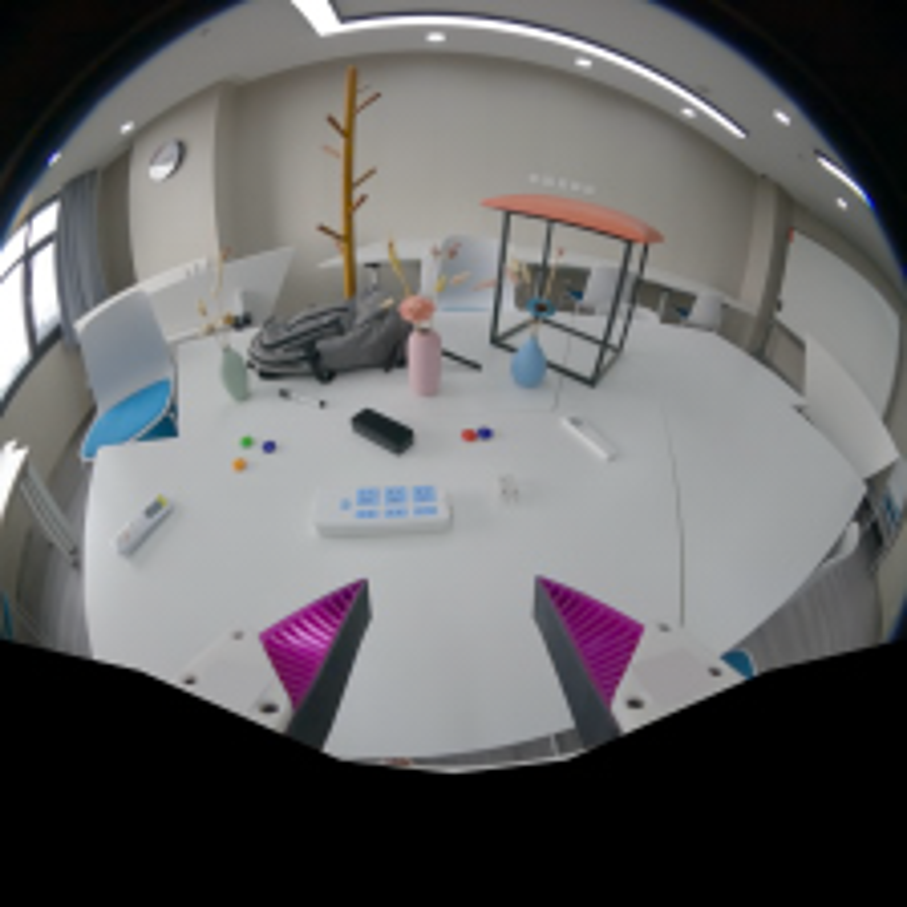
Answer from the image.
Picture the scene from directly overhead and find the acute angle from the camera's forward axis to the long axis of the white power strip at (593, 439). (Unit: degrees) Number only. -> 30
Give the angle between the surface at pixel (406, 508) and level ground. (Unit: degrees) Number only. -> 1
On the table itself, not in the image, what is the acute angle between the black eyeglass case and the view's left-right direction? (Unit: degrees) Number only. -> 31
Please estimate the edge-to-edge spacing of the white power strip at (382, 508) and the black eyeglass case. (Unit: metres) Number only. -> 0.11
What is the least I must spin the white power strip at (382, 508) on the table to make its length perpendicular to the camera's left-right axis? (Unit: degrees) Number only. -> 82
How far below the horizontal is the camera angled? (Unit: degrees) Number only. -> 43
